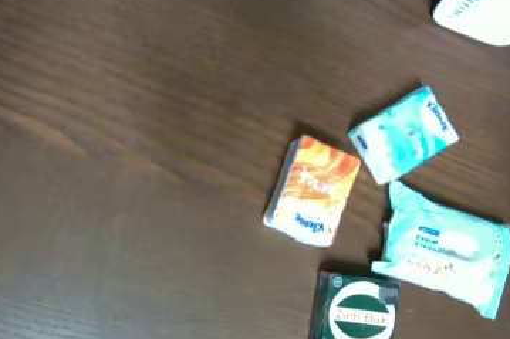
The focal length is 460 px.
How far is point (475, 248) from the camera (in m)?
0.375
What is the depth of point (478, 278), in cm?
37.7
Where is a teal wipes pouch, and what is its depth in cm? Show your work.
Pixel: (448, 248)
Edge pixels: (388, 228), (507, 275)
Span in pixels = √((507 - 388)² + (275 - 228)²) = 128 px
Actual span ≈ 10.9 cm
Distance = focal length × actual span / span in pixels = 460 × 10.9 / 128 = 39.2 cm
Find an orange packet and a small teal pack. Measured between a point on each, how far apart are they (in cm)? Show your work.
Orange packet: at (318, 172), depth ≈ 35.2 cm
Small teal pack: at (407, 134), depth ≈ 36.8 cm
Gap in the image plane ≈ 8.0 cm
Depth gap = 36.8 - 35.2 = 1.6 cm
Straight-line distance = √(gap in the image plane² + depth gap²) = √(8.0² + 1.6²) = 8.2 cm
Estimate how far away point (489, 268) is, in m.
0.377
